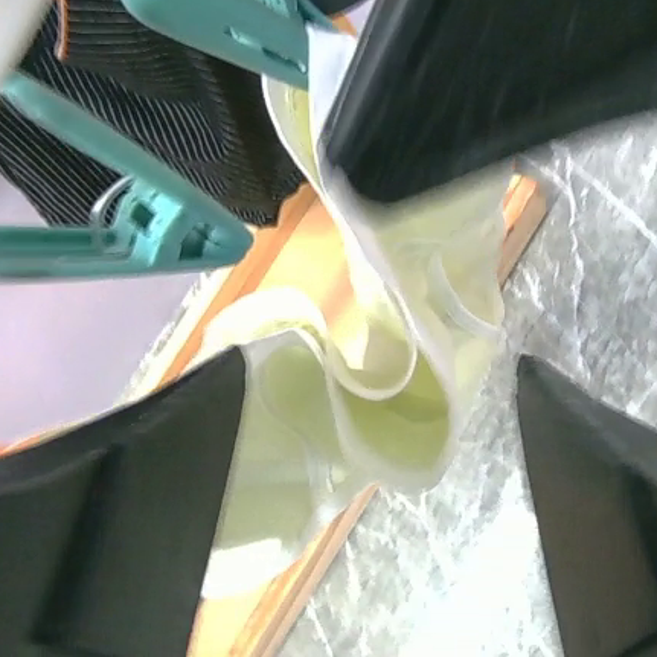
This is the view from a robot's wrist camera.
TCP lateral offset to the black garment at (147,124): 152 millimeters to the left
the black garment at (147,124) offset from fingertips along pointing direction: 225 millimeters
